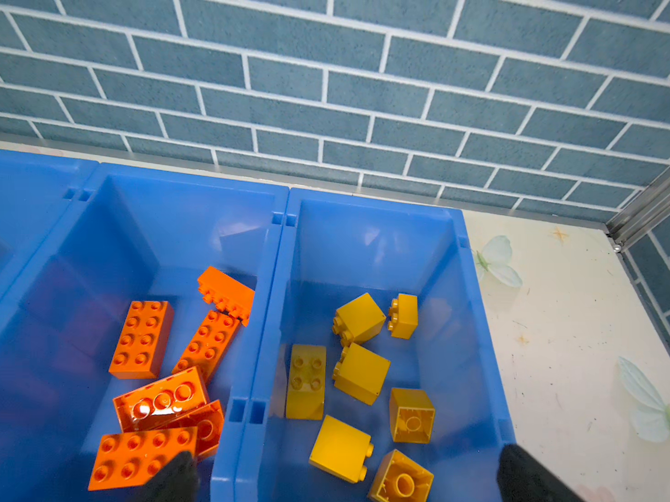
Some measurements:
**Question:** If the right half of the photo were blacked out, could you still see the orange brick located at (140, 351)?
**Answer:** yes

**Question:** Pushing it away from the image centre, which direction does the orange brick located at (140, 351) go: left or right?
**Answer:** left

